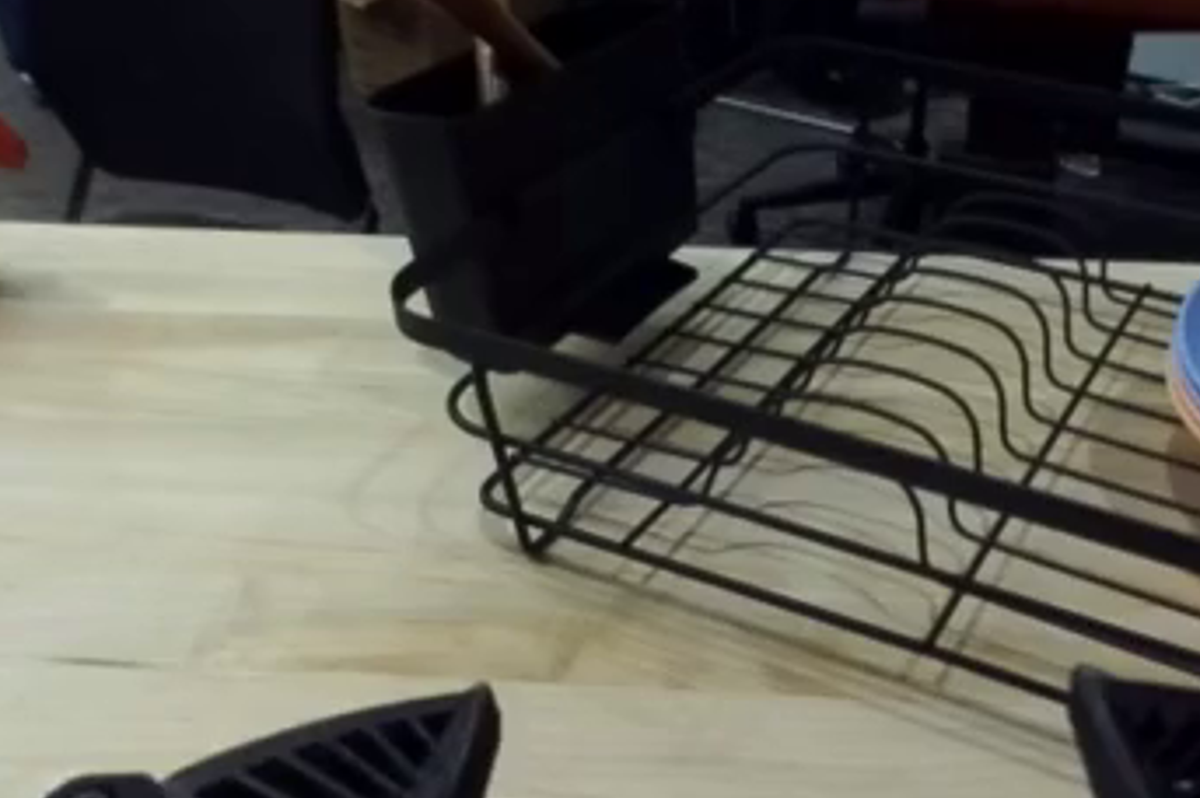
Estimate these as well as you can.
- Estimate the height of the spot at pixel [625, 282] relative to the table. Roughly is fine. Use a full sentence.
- Measured up from the table, the spot at pixel [625, 282] is at 4 cm.
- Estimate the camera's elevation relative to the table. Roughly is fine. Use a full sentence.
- The camera is 29 cm above the table.
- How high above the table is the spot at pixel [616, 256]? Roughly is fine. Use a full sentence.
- Relative to the table, the height of the spot at pixel [616, 256] is 5 cm.
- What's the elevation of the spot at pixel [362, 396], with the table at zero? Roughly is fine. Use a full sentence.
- Measured up from the table, the spot at pixel [362, 396] is at 0 cm.
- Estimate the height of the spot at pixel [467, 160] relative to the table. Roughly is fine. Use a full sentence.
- Relative to the table, the height of the spot at pixel [467, 160] is 12 cm.
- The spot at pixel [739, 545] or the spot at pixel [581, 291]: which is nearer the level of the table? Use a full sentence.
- Of the spot at pixel [739, 545] and the spot at pixel [581, 291], the spot at pixel [739, 545] is lower.
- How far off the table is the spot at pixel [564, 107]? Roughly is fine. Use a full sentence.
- Measured up from the table, the spot at pixel [564, 107] is at 11 cm.
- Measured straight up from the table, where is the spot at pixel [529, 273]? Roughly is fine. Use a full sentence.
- The spot at pixel [529, 273] is 7 cm above the table.
